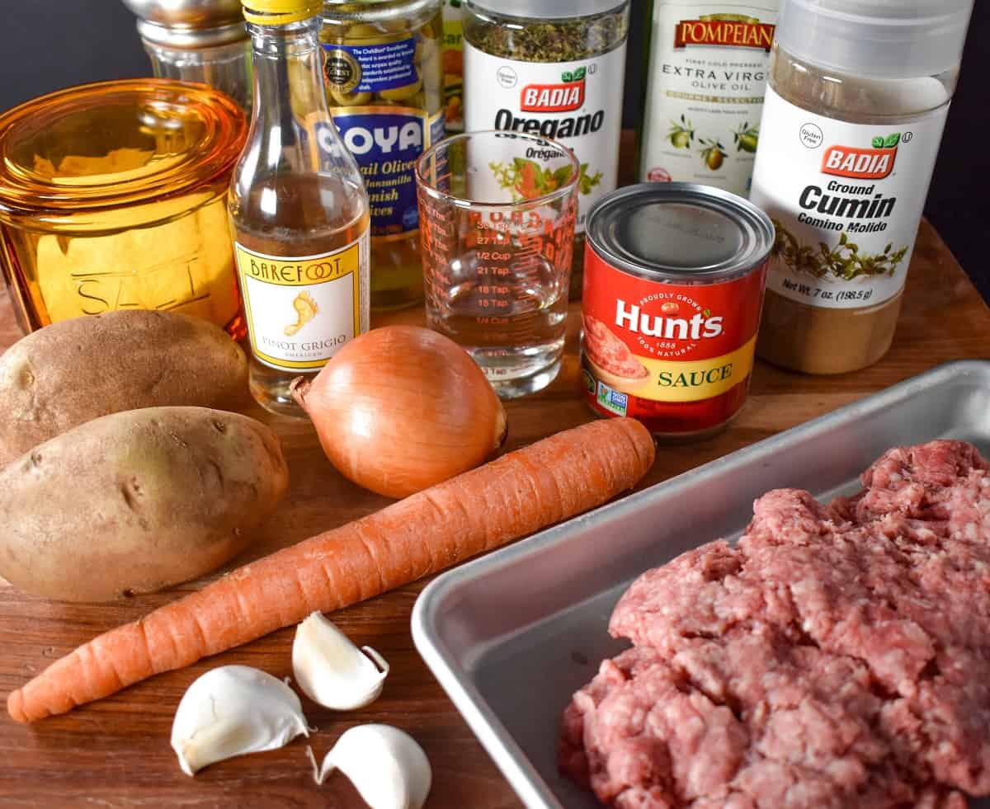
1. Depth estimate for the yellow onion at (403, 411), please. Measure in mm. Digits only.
567
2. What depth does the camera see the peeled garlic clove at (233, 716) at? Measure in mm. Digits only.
503
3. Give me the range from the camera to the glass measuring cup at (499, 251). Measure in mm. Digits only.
629
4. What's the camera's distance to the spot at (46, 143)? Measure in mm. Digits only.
625
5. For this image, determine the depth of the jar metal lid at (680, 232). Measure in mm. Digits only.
591
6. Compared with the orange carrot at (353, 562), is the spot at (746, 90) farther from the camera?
yes
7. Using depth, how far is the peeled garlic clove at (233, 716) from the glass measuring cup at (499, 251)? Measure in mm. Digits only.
214
